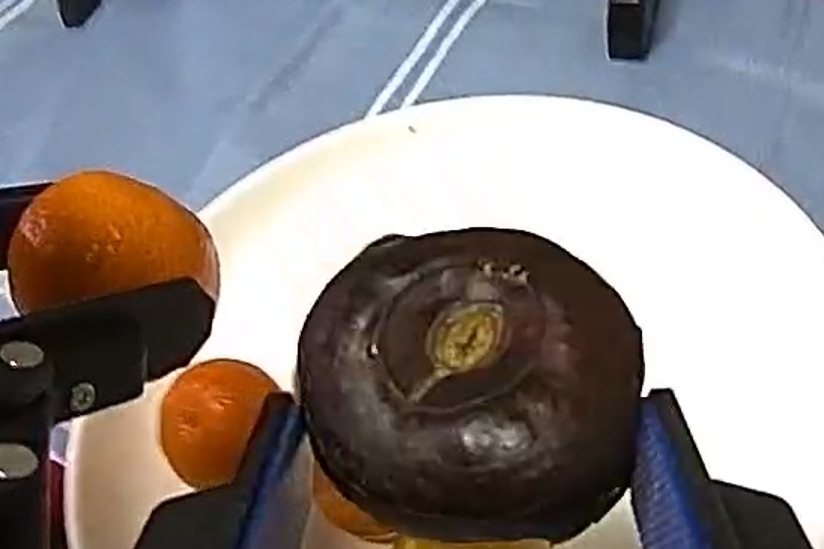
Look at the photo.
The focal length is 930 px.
If the dark fruit seen at 468,370 and the round orange citrus fruit seen at 92,235 traded places, would the dark fruit seen at 468,370 end up to the left or right of the round orange citrus fruit seen at 92,235? Answer: left
To push the dark fruit seen at 468,370 away from the round orange citrus fruit seen at 92,235, should I put my hand on the right or left side of the dark fruit seen at 468,370, as seen from the camera? Answer: left
In a y-up frame laid over the photo, is the y component of the offset vector from the round orange citrus fruit seen at 92,235 toward the dark fruit seen at 468,370 positive or negative? Answer: negative
